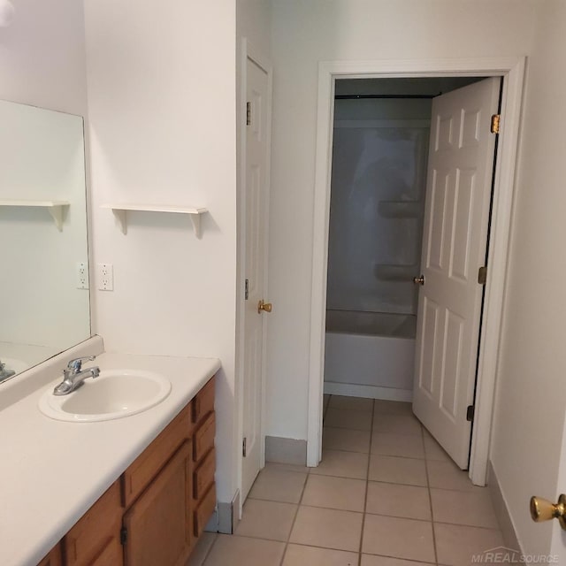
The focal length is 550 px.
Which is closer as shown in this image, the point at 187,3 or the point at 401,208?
the point at 187,3

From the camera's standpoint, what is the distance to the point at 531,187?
2316 mm

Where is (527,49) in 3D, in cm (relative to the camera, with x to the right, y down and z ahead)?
(110, -105, 247)

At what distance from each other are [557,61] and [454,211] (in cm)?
104

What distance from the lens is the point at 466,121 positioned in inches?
113

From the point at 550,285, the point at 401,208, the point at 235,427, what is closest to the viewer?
the point at 550,285

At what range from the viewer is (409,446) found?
3.22 metres

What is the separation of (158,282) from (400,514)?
60.4 inches

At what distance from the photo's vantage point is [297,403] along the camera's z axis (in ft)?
9.77

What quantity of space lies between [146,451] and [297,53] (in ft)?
6.50

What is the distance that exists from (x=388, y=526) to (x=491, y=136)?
6.15 ft

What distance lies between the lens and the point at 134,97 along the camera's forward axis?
2188mm

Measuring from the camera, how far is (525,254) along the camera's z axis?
235 centimetres

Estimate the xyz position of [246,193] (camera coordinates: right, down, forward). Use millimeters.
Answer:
(-155, -378, 2320)

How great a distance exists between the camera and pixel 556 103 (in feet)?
6.75

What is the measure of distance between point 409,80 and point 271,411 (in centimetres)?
273

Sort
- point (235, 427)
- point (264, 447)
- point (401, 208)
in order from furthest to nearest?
point (401, 208), point (264, 447), point (235, 427)

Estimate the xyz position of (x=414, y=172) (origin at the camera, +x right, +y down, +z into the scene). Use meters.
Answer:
(1.06, -0.90, 4.46)

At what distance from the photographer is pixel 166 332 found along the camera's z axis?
232 centimetres

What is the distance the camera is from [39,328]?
2.03m

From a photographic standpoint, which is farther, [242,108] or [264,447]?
[264,447]

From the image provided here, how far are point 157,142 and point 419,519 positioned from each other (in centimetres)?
202

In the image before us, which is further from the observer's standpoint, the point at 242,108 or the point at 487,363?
the point at 487,363
